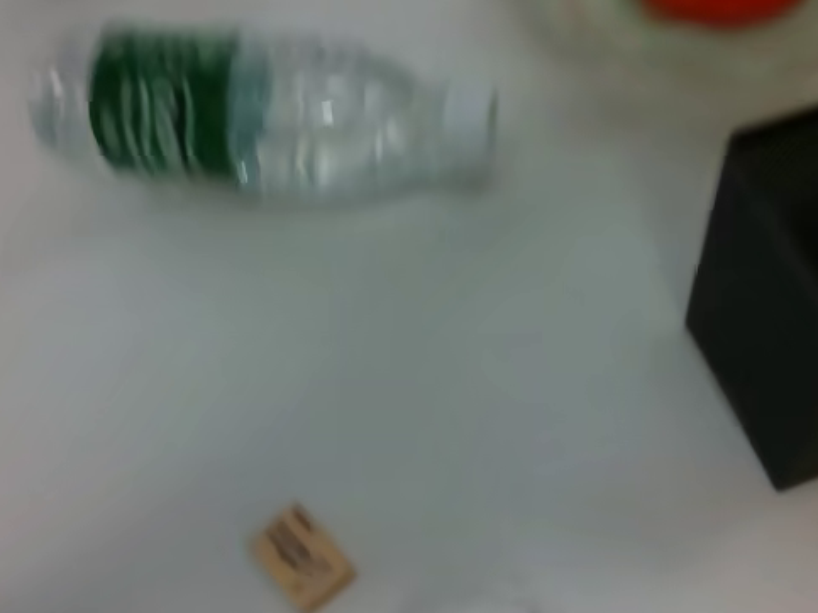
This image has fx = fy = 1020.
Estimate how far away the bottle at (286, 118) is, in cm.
43.3
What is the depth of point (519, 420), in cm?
36.9
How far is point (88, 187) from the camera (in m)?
0.448
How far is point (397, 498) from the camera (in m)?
0.359
